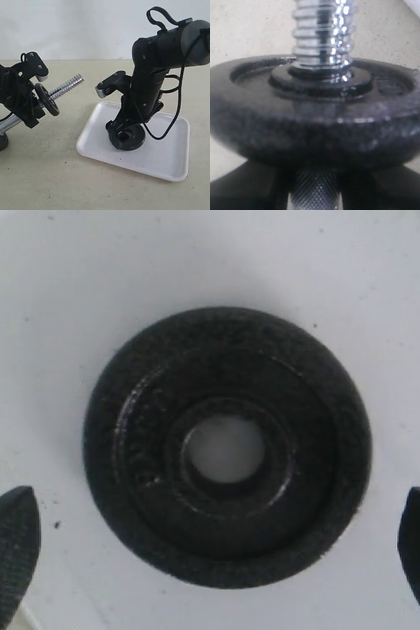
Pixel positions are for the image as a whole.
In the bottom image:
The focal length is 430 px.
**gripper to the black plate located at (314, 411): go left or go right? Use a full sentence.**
Compared with the jaws, the black plate located at (314, 411) is off to the right.

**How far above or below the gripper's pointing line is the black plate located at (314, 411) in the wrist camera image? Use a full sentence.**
In the end effector frame, the vertical misalignment between the approach axis and the black plate located at (314, 411) is 2.1 centimeters up.

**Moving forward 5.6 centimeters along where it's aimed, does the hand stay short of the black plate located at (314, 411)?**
Nope

